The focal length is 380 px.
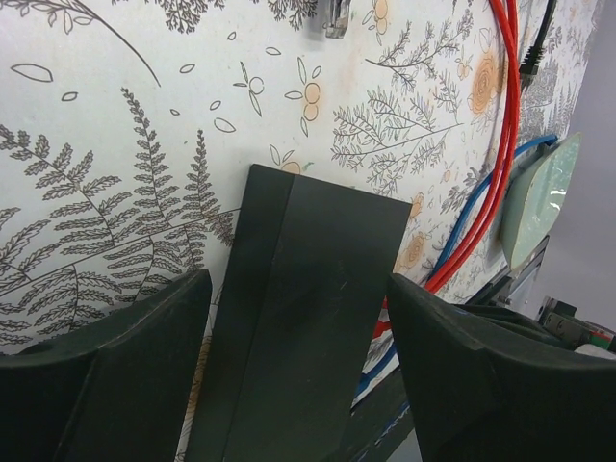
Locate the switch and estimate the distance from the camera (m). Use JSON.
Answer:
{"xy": [298, 318], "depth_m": 0.164}

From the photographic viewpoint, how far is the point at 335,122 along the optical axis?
7.20 inches

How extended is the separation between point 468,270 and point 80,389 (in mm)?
407

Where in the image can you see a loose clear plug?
(335,17)

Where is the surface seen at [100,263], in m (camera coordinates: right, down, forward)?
(-0.065, 0.009, 0.121)

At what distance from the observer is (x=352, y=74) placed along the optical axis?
182mm

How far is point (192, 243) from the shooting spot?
0.144 meters

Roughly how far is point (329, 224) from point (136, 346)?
9.6cm

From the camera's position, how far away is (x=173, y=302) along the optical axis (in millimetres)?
109

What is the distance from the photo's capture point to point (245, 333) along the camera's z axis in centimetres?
15.0

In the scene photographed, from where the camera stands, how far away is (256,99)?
0.480 feet

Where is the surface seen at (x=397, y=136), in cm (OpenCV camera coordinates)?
(5.9, -5.9, 22.6)

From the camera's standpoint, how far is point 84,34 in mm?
100

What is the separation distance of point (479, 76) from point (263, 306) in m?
0.253

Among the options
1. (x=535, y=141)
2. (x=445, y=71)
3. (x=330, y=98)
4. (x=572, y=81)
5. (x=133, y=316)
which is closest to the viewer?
(x=133, y=316)

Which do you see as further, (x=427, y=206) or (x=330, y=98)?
(x=427, y=206)

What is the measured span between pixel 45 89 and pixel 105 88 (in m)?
0.015

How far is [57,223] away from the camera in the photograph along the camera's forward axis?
0.109m

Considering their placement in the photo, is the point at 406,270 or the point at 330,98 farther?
the point at 406,270
